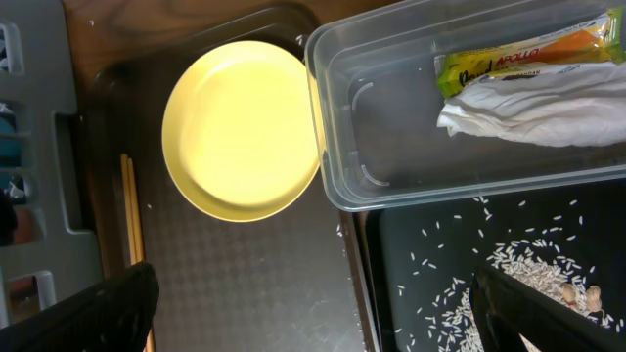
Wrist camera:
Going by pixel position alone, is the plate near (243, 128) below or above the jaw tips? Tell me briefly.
The plate near (243, 128) appears above the jaw tips in the photo.
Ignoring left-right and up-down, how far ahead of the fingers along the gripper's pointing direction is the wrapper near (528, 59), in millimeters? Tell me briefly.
204 millimetres forward.
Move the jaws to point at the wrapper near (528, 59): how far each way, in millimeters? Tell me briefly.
178 millimetres to the right and 50 millimetres up, roughly.
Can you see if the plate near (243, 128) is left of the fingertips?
Yes.
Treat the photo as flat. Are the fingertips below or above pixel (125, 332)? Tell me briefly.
The fingertips appear above pixel (125, 332) in the photo.
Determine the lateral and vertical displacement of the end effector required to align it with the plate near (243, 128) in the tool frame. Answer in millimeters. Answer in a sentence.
The sideways and vertical offset from the gripper's axis to the plate near (243, 128) is 75 millimetres to the left and 27 millimetres down.
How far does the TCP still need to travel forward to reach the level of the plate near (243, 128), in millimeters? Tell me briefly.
Estimated 263 millimetres.
